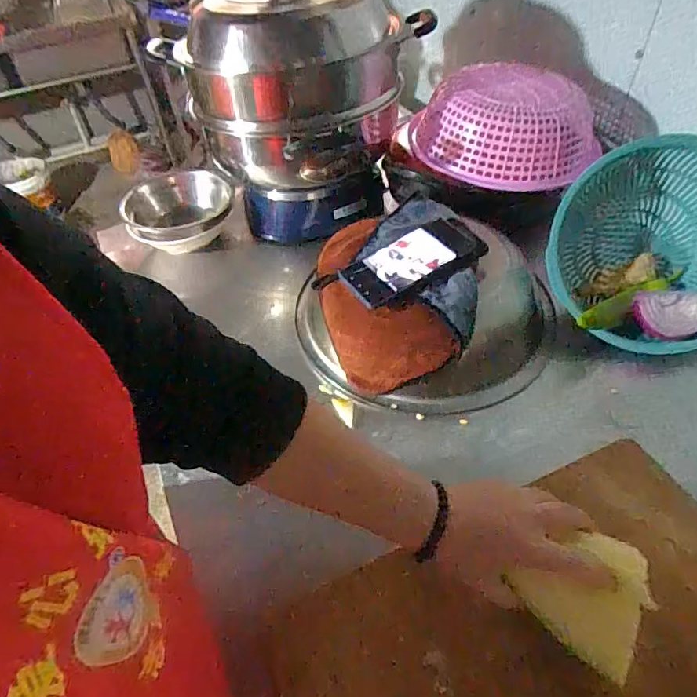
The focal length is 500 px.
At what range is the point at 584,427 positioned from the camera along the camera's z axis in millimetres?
609

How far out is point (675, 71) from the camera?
30.15 inches

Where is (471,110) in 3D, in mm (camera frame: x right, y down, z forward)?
(181, -356, 714)

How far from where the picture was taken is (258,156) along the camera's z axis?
0.735m

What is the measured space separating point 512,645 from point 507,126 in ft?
2.067

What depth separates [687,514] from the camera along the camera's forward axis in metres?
0.499

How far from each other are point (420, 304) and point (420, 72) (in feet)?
2.946

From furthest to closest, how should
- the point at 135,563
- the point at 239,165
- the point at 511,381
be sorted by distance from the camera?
the point at 239,165 > the point at 511,381 > the point at 135,563

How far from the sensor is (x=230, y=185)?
87.0 centimetres

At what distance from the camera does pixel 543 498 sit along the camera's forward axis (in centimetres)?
45.5

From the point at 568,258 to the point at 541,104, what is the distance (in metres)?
0.228

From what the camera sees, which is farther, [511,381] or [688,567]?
[511,381]

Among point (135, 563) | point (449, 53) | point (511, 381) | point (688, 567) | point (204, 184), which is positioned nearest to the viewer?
point (135, 563)

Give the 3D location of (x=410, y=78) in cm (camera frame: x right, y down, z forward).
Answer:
(16.1, -70.6, 124.0)

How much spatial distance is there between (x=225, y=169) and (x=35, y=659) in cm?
77.8

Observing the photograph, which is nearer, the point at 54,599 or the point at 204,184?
the point at 54,599

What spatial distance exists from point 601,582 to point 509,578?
0.230ft

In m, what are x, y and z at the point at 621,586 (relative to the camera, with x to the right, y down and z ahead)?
(0.215, 0.185, 0.421)

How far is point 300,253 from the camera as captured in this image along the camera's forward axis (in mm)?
908

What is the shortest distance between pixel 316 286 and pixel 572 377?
359mm

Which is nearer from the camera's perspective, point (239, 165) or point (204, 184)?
point (239, 165)

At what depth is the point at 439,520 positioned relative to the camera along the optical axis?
1.439ft

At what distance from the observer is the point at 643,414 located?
2.021 ft
